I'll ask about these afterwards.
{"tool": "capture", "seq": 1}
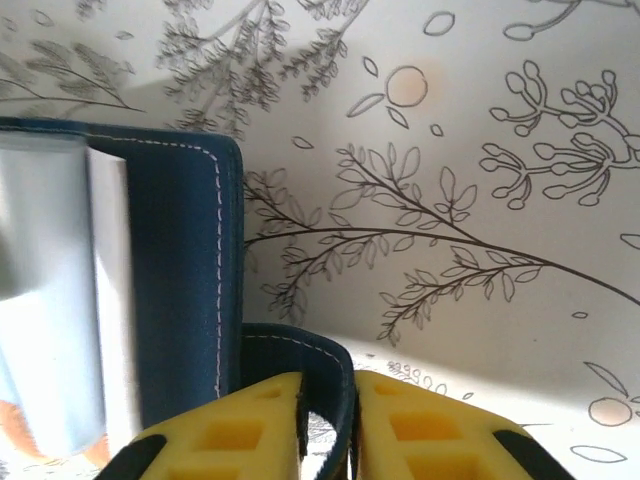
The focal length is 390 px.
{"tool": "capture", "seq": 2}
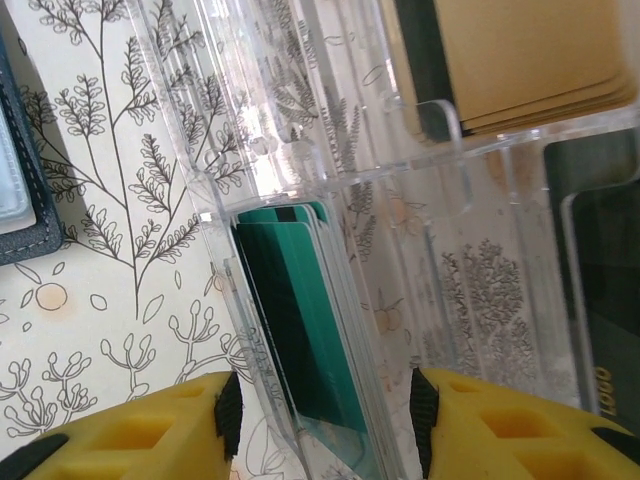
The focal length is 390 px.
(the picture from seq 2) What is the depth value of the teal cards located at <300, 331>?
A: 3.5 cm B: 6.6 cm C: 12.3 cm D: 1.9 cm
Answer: C
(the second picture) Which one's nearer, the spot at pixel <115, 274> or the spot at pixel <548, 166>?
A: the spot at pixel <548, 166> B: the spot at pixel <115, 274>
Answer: A
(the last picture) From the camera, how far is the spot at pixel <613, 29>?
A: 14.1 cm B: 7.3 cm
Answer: B
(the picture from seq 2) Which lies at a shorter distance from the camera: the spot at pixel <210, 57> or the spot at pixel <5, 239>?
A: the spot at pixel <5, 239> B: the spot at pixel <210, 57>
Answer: A
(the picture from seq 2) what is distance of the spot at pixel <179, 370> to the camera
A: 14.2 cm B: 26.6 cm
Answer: A
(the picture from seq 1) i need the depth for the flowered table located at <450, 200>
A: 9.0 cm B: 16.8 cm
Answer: A
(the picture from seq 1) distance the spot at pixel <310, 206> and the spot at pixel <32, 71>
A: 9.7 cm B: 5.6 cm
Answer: A
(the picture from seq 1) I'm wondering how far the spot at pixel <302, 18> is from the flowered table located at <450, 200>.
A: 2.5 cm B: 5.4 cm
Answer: B
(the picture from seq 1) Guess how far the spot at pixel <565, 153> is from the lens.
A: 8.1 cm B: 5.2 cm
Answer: A
